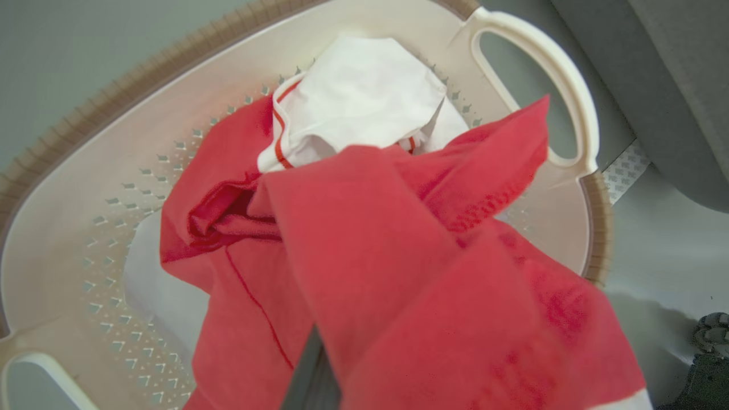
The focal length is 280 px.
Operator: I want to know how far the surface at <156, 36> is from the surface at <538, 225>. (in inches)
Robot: A straight line from the surface at <156, 36> to the surface at <538, 225> would be 15.2 in long.
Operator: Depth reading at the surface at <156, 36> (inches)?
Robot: Measured from the camera, the surface at <156, 36> is 10.6 in away.
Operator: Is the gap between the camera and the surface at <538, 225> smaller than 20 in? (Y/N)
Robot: Y
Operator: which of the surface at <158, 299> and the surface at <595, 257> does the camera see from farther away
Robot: Comparing how far the surface at <158, 299> and the surface at <595, 257> are from the camera, the farther is the surface at <158, 299>.
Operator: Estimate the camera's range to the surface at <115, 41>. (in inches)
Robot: The surface at <115, 41> sits 10.3 in from the camera.
